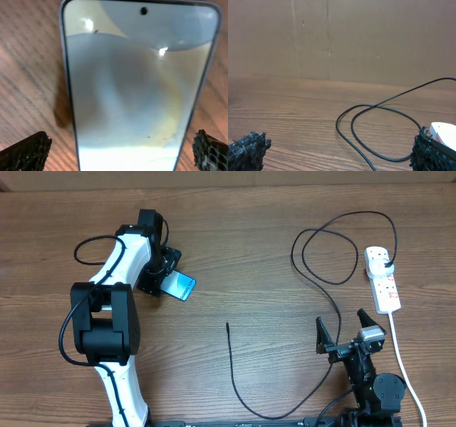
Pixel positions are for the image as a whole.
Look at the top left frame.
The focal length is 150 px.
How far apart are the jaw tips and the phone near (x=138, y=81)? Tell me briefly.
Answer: approx 1.6 inches
